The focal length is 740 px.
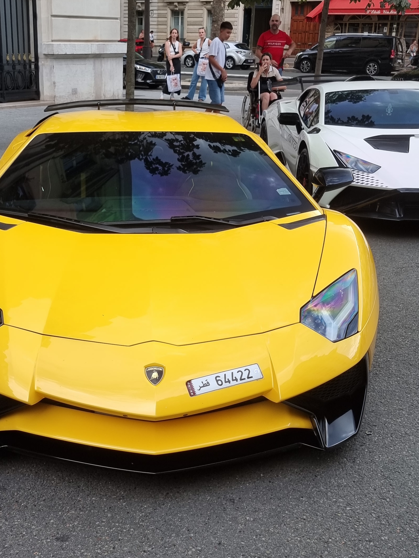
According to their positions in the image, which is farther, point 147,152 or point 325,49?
point 325,49

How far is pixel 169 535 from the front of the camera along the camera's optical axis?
8.40 ft

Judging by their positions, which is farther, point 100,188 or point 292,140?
point 292,140

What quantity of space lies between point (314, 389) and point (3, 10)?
48.4ft

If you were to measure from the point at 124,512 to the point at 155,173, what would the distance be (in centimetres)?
182

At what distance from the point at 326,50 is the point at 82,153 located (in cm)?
3306

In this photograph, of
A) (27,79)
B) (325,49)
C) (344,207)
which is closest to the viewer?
(344,207)

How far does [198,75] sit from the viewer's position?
1474 cm

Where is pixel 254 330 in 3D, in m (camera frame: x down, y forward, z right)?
(0.20, 2.81, 0.17)

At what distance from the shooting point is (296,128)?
775 cm

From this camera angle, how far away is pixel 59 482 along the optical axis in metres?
2.82

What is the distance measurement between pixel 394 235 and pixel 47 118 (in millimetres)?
3697

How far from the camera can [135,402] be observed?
2522 mm

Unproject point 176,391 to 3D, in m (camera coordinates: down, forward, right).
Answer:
(0.39, 2.56, -0.12)

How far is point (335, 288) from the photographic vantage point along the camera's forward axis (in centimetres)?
316

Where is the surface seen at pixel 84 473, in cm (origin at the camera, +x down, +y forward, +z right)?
(77, 289, -50)

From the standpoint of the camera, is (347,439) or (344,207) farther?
(344,207)

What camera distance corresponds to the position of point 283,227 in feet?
11.7

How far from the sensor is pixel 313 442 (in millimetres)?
2831

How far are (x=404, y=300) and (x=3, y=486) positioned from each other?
129 inches

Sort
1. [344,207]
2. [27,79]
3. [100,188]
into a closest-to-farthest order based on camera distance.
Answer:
1. [100,188]
2. [344,207]
3. [27,79]

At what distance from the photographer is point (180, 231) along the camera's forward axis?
344 centimetres

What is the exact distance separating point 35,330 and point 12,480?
24.1 inches
